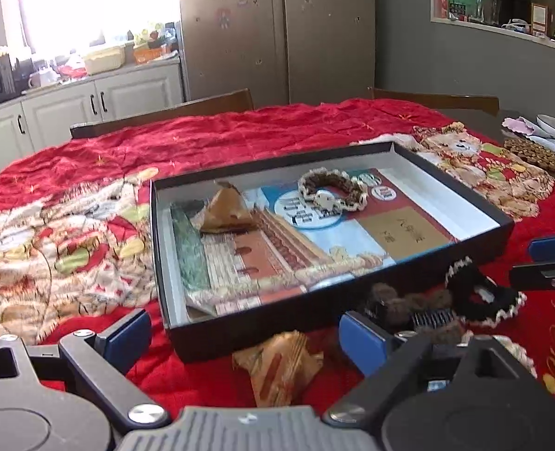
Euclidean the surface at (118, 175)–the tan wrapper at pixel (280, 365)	39.8 cm.
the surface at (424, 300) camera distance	22.5 cm.
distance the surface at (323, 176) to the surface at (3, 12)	233.1 cm.
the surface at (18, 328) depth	22.5 cm.
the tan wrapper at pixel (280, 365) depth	18.3 cm.
